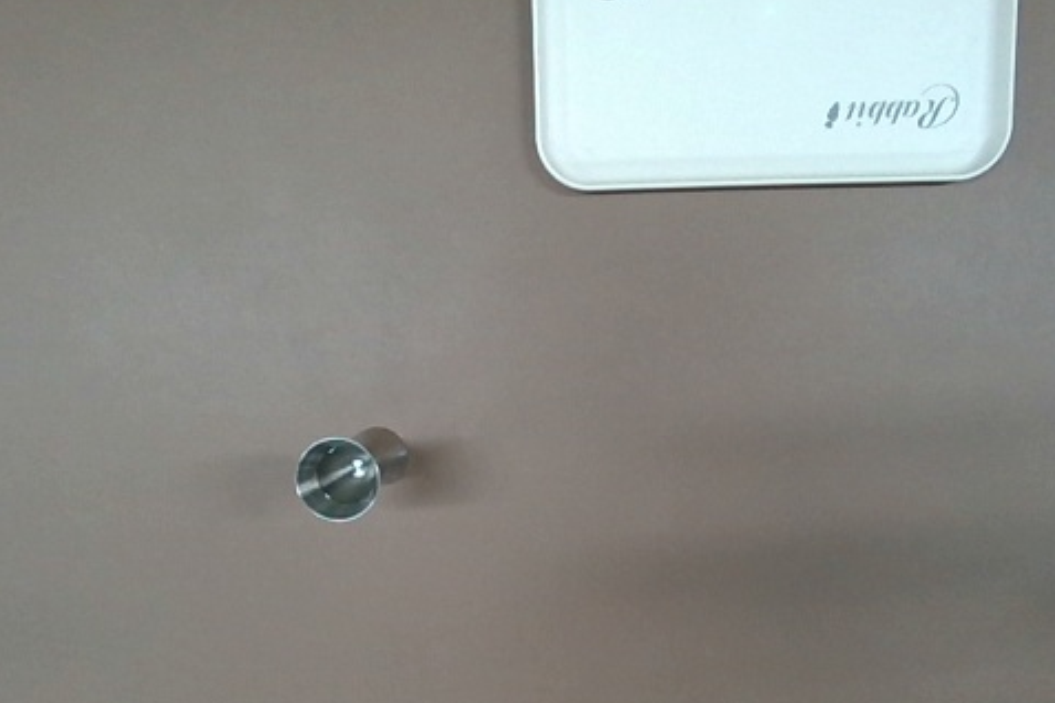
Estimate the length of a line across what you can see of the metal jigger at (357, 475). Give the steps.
True size ≈ 4.5 cm
Edge pixels: (323, 439), (378, 497)
Size in pixels = √((378 − 323)² + (497 − 439)²) = 80 px
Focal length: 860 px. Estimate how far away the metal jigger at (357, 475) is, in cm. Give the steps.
Depth = focal length × true size ÷ size in pixels = 860 × 4.5 ÷ 80 = 48.4 cm
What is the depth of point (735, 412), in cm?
58.7
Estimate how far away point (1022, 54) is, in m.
0.554
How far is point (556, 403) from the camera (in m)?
0.587
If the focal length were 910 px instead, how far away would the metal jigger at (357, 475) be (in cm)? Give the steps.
Depth = focal length × true size ÷ size in pixels = 910 × 4.5 ÷ 80 = 51.2 cm
